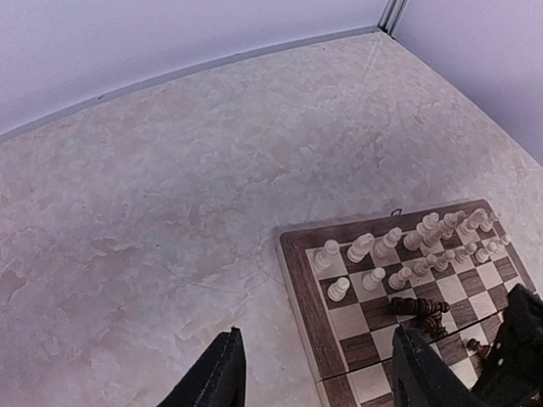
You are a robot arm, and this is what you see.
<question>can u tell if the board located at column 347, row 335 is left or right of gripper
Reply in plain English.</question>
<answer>Measured against the claw, the board located at column 347, row 335 lies right.</answer>
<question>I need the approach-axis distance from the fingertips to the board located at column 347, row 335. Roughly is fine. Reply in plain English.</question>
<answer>In the gripper's forward direction, the gap from the tips to the board located at column 347, row 335 measures 13 cm.</answer>
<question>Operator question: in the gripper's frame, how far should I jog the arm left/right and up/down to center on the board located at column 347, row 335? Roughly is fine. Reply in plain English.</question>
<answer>The in-plane displacement from the gripper axis to the board located at column 347, row 335 amounts to 3 cm to the right and 17 cm down.</answer>
